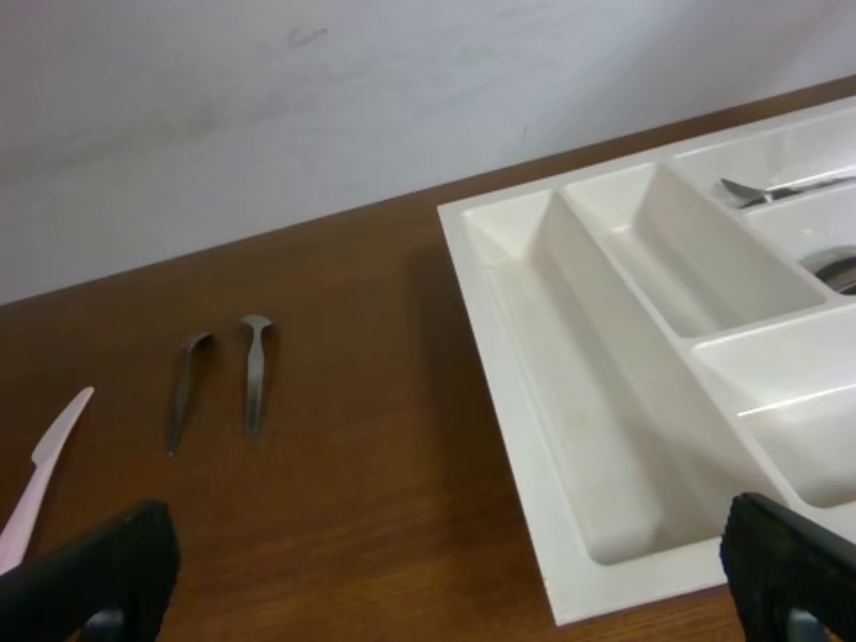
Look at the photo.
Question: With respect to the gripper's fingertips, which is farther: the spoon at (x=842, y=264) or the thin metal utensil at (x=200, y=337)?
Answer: thin metal utensil

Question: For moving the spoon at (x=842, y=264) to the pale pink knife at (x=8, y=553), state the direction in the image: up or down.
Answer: down

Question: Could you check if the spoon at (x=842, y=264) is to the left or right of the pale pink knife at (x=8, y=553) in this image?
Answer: right

